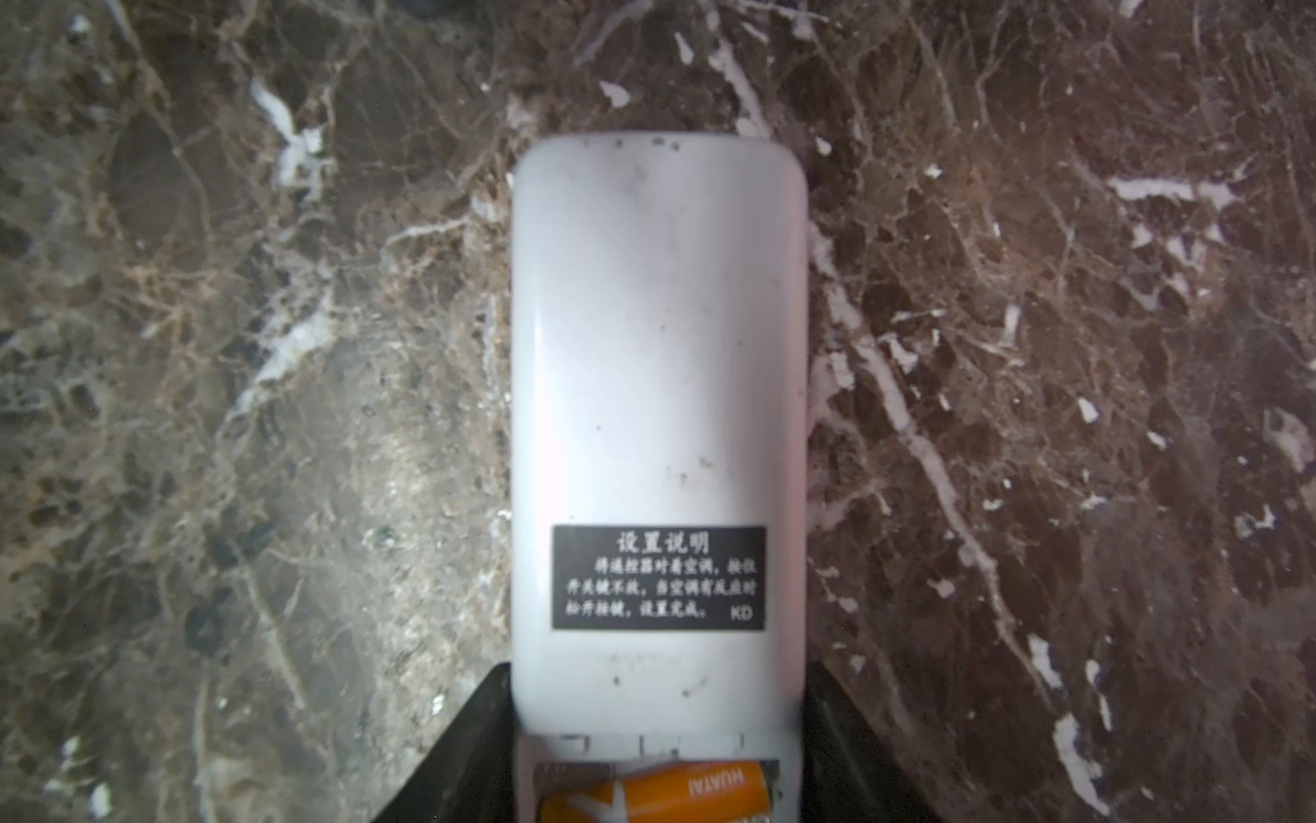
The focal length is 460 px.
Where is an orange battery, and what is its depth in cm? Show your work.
Pixel: (691, 793)
Edges: (545, 799), (767, 790)
Apparent span = √((767 - 545)² + (799 - 790)²) = 222 px
True span ≈ 3.9 cm
Distance = focal length × true span / apparent span = 460 × 3.9 / 222 = 8.1 cm
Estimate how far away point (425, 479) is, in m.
0.10
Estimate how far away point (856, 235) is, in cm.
12.1
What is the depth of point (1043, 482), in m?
0.12
